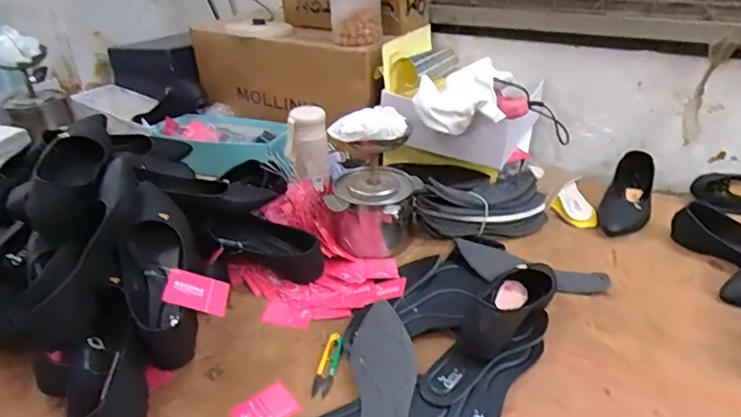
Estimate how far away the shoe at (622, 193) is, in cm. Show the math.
Opposite edges: (649, 154), (612, 236)
Actual size parallel to the image plane: about 17.5 cm
Size in the image = sqrt((649 - 612)^2 + (236 - 154)^2) = 90 px
Focal length: about 540 px
Distance = focal length * actual size / size in the image = 540 * 17.5 / 90 = 105.0 cm
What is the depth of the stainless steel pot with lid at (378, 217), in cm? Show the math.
Opposite edges: (323, 198), (412, 198)
Actual size parallel to the image plane: about 15.8 cm
Size in the image = 412 - 323 = 89 px
Distance = focal length * actual size / size in the image = 540 * 15.8 / 89 = 95.9 cm
